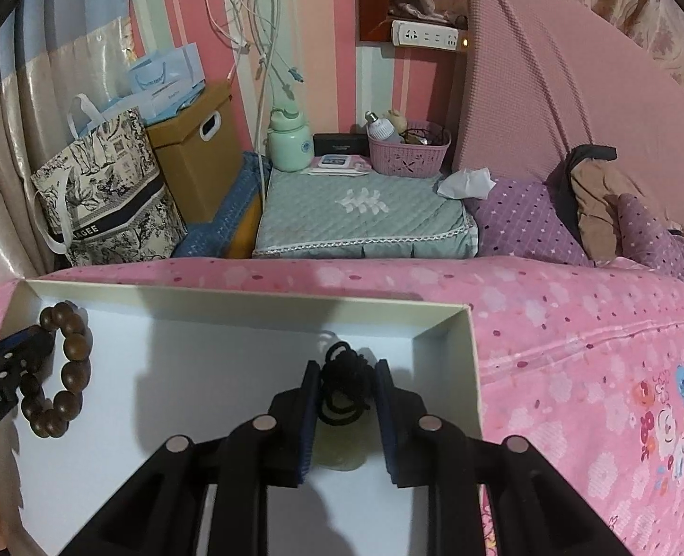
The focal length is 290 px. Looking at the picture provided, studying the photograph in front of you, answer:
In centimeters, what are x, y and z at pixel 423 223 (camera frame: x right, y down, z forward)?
(17.0, -11.5, 58.8)

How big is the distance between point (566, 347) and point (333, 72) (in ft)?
2.322

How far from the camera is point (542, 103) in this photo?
45.0cm

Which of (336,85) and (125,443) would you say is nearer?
(125,443)

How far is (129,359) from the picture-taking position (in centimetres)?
13.1

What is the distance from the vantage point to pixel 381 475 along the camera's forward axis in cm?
10.3

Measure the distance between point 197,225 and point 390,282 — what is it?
1.912 ft

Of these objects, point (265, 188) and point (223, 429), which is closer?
point (223, 429)

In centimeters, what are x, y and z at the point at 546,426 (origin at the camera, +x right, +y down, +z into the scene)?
(10.1, 7.2, 10.4)

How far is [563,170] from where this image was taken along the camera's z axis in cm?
54.6

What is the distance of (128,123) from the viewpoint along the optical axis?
0.324 metres

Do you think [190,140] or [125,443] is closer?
[125,443]

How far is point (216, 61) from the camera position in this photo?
20.39 inches

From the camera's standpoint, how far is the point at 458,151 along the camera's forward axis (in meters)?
0.596

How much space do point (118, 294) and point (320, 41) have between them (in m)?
0.668

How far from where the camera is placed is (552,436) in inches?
3.94

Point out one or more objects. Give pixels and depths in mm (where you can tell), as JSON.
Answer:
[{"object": "black cord", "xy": [345, 384]}, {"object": "pink bed", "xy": [581, 337], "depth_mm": 126}, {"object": "white box", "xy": [444, 318], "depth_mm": 117}]

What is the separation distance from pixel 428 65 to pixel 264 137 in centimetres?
47.3
